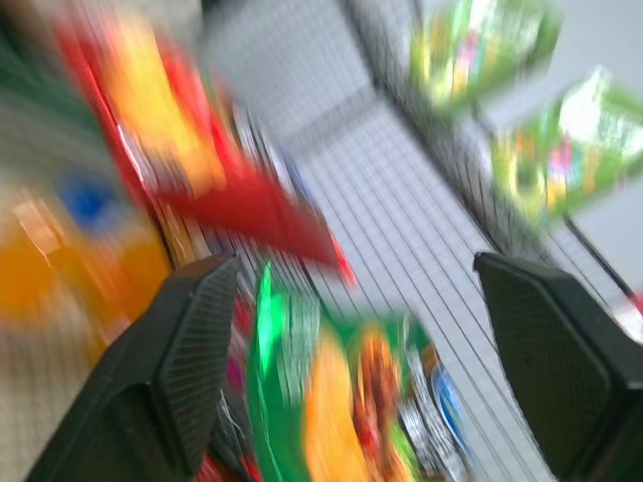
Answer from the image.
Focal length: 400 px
Prompt: I want to know how far pixel (x=617, y=465) is from the camera. Roughly is fine.
Response: It's roughly 6 cm from the lens.

Prompt: Tell me which of pixel (x=502, y=262) and pixel (x=593, y=359) sits nearer to the lens.
Response: Pixel (x=593, y=359) is nearer.

Prompt: Work out how far pixel (x=360, y=187) is from the camera's viewpoint. Roughly is fine.
Response: It's roughly 73 cm from the lens.

Prompt: Tell me the distance from the viewpoint to pixel (x=96, y=376). Roughly is fine.
Response: Somewhere near 6 cm.

Prompt: Pixel (x=593, y=359) from pixel (x=525, y=286), distance? Roughly is fine.
Response: It's about 2 cm.

Prompt: How far does pixel (x=525, y=286) lie from the point of view of this shot? Roughly is fine.
Response: Pixel (x=525, y=286) sits about 8 cm away.

Prompt: depth from camera for pixel (x=597, y=454)
Roughly is fine.
Response: I'd estimate 6 cm.

Prompt: Quick check: how far is pixel (x=96, y=376) from pixel (x=502, y=262)? Roughly is fine.
Response: I'd say 8 cm.

